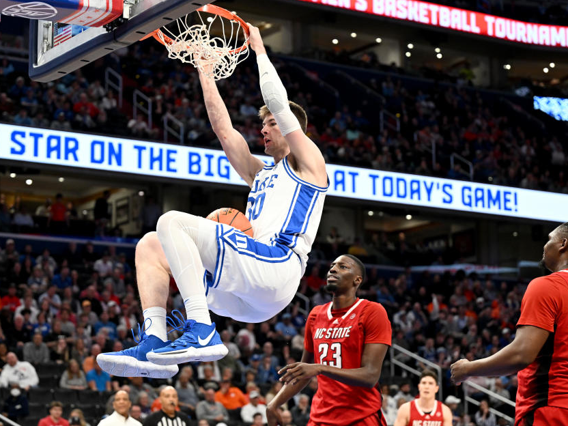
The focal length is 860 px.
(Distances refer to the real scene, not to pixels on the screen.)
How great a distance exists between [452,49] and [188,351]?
31949mm

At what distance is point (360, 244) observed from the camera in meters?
27.3

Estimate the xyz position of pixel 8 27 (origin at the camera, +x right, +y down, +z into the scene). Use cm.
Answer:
(-796, -536, 2501)

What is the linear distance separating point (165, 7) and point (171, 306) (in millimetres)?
12531

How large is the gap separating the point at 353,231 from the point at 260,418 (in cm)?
1743

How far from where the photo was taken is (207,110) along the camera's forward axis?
6.02m

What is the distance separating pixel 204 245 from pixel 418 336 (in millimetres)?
14600

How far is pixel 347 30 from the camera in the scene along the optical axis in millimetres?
32668

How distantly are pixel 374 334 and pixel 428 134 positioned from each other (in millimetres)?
21404

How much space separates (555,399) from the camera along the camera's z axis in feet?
16.2

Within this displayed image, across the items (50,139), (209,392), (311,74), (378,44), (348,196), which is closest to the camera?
(209,392)

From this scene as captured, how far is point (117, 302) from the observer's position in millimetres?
16466

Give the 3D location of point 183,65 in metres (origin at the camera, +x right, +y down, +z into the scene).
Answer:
(-2.91, -4.30, 25.14)

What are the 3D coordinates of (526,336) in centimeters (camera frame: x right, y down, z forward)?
(138, 70, 489)

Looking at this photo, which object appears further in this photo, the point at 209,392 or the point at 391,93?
the point at 391,93

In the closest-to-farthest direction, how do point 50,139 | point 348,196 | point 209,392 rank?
point 209,392
point 50,139
point 348,196

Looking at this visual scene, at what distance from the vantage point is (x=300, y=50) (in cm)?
3084

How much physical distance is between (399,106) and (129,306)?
1584 cm

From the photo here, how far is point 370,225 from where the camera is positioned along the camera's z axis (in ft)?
108

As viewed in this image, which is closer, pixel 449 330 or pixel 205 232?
pixel 205 232

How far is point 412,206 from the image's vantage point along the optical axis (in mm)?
21254

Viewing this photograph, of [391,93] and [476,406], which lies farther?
[391,93]

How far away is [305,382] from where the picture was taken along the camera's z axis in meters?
6.57
